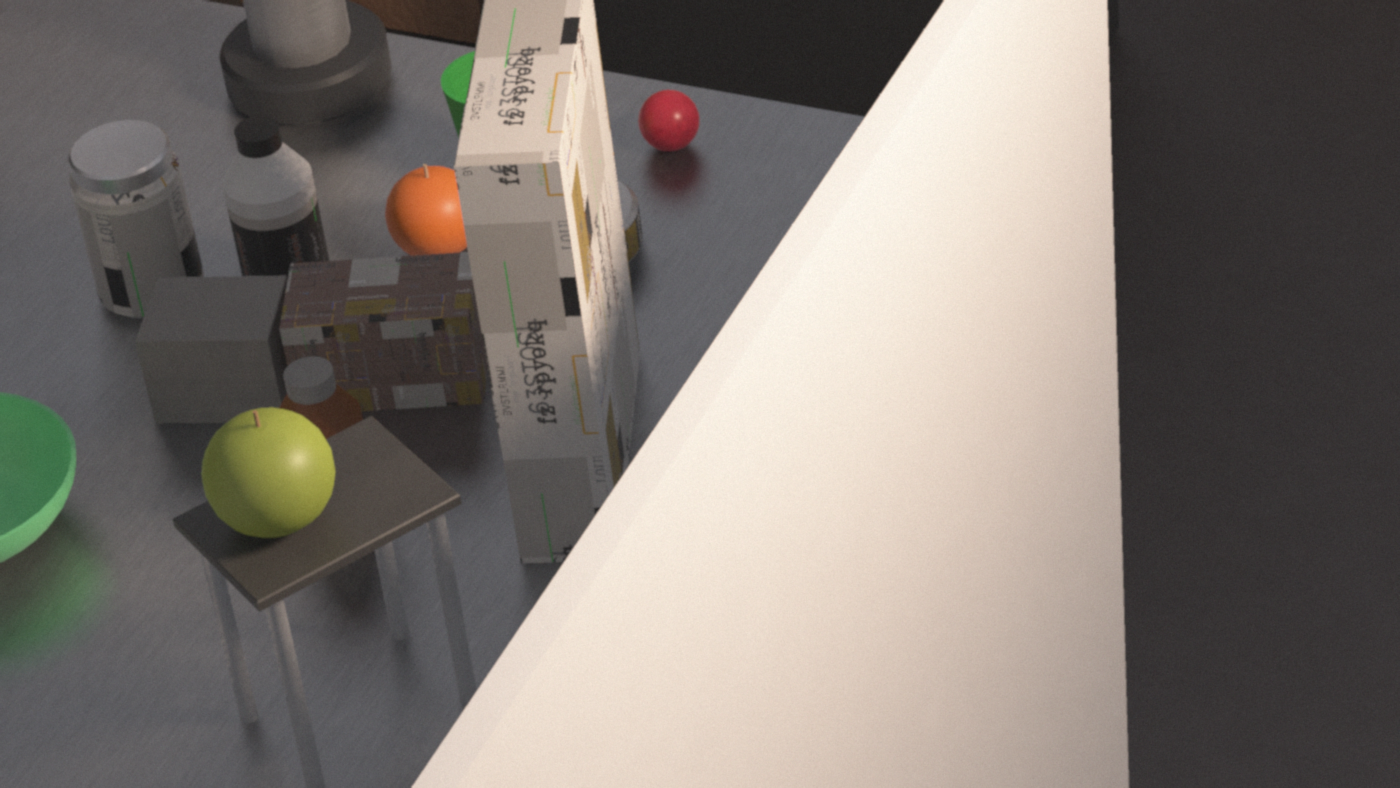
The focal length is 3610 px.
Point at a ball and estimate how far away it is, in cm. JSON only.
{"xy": [668, 120], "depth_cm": 249.5}
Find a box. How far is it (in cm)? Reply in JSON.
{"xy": [390, 328], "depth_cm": 228.7}
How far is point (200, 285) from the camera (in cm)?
233.8
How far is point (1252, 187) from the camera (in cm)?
388.9
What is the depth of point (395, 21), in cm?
427.7
